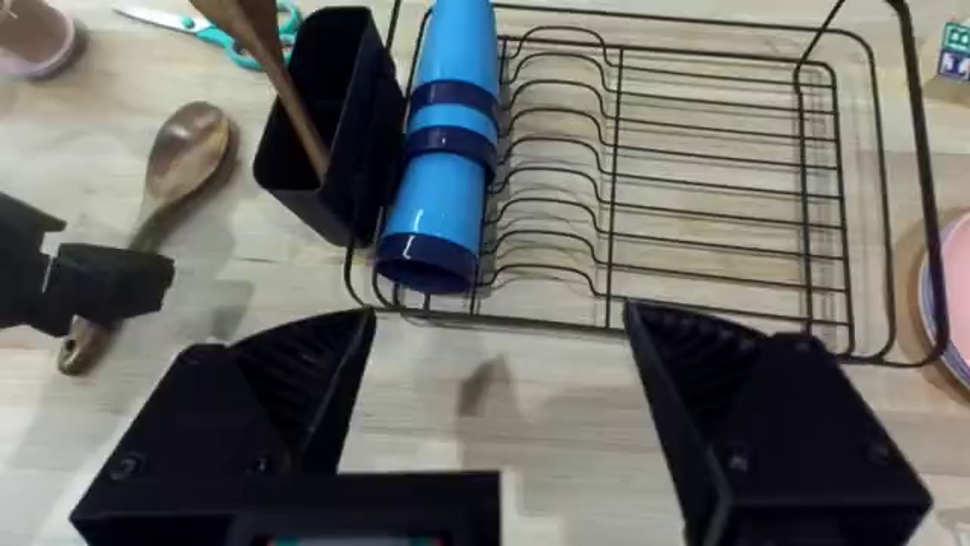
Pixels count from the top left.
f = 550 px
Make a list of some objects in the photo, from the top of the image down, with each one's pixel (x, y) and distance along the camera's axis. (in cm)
1. teal scissors: [203, 29], 54.5 cm
2. pink plate: [73, 35], 54.2 cm
3. black utensil holder: [341, 67], 44.9 cm
4. wooden spoon: [188, 152], 50.4 cm
5. black wire dish rack: [767, 178], 49.1 cm
6. blue cup: [429, 241], 38.3 cm

